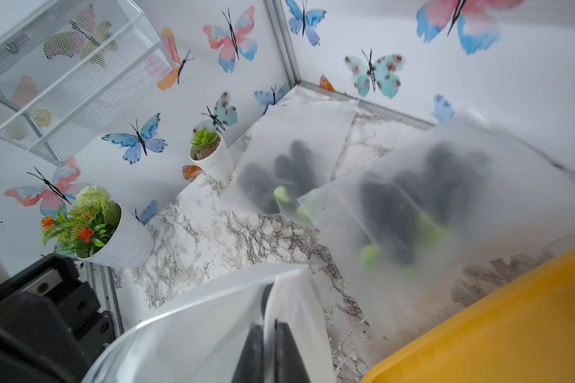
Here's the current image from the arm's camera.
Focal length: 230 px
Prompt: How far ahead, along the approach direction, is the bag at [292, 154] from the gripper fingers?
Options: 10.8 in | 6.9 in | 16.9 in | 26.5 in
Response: 16.9 in

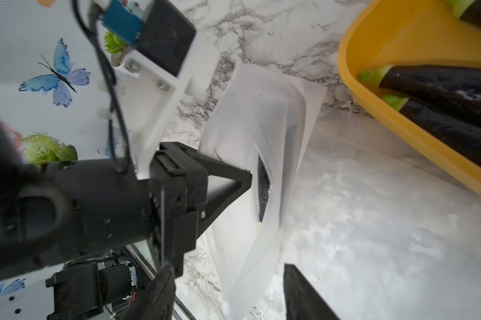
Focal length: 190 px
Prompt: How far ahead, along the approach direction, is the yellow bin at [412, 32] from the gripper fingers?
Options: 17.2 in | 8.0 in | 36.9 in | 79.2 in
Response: 8.0 in

